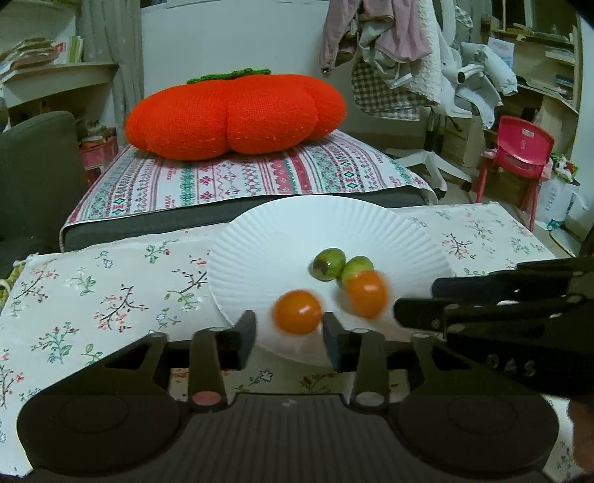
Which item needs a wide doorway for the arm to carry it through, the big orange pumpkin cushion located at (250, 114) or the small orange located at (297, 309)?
The big orange pumpkin cushion.

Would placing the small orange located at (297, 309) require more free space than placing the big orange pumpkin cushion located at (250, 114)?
No.

